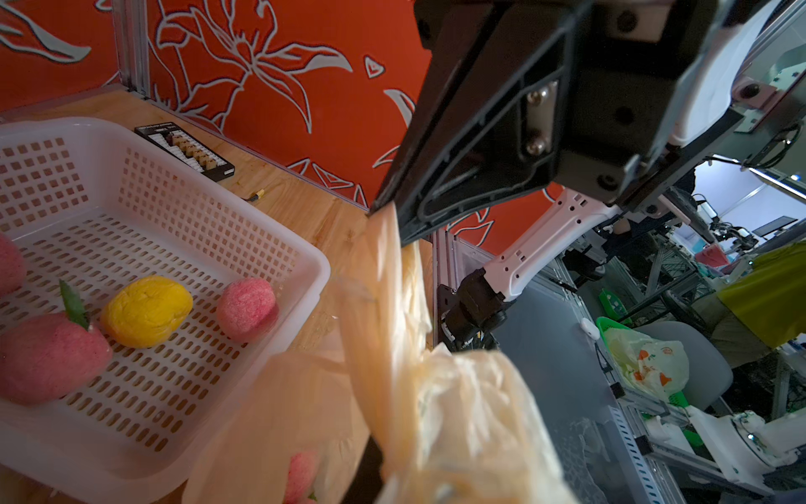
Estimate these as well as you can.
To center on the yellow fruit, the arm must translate left.
